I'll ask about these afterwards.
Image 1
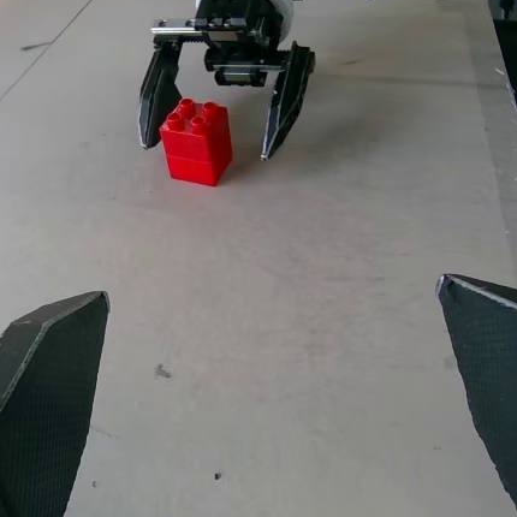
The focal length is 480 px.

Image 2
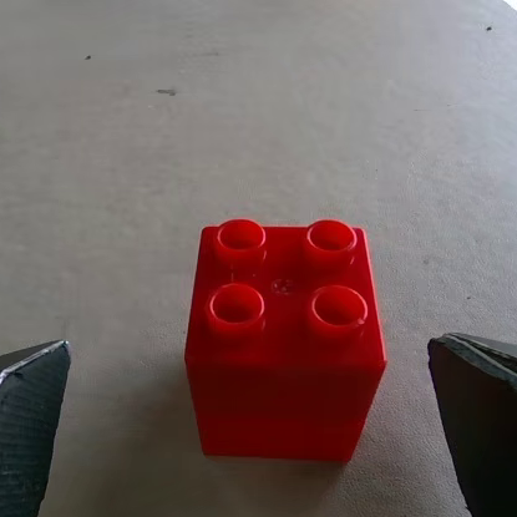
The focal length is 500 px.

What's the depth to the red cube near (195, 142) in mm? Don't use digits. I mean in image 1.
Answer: Two hundred seventy-six millimetres
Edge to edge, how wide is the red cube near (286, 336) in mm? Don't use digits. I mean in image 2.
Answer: Thirty-one millimetres
